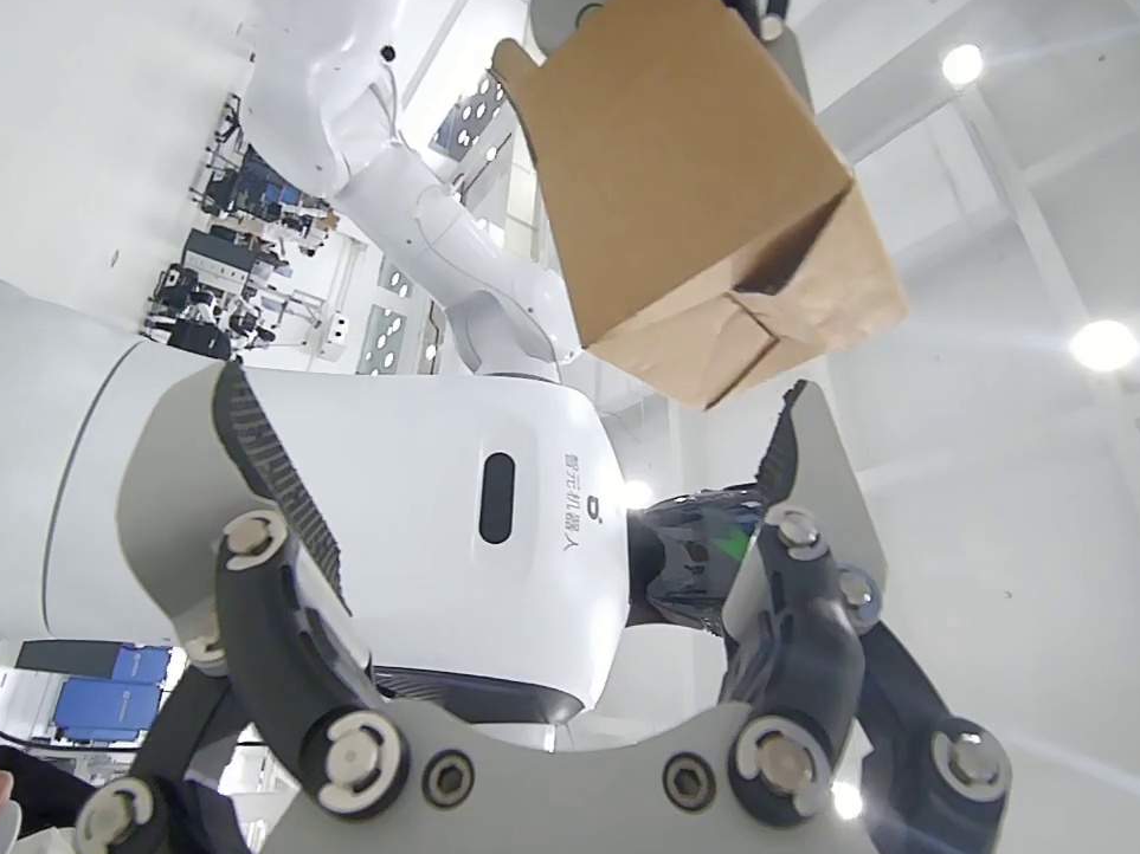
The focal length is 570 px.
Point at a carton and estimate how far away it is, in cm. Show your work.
Location: (681, 198)
Edges: (555, 240), (814, 125)
Span in the image = √((814 − 555)² + (240 − 125)²) = 283 px
True span ≈ 7.7 cm
Distance = focal length × true span / span in the image = 570 × 7.7 / 283 = 15.5 cm
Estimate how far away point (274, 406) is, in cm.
41.4
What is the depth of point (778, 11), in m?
0.192
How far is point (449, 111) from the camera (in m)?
7.309
